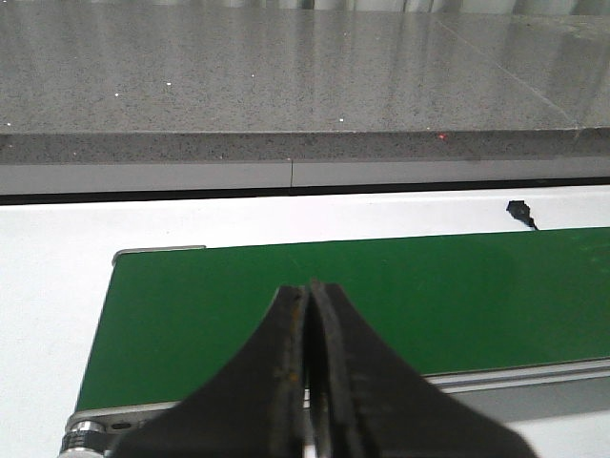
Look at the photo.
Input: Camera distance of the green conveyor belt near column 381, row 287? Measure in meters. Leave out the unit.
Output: 0.396
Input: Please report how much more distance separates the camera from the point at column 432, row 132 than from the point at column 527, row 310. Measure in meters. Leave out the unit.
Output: 0.210
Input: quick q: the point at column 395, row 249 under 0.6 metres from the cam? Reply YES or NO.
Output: YES
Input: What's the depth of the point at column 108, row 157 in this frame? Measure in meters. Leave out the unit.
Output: 0.560
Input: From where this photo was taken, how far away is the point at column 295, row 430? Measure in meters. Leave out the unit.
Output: 0.062
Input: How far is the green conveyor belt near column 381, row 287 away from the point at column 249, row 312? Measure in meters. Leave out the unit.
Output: 0.113
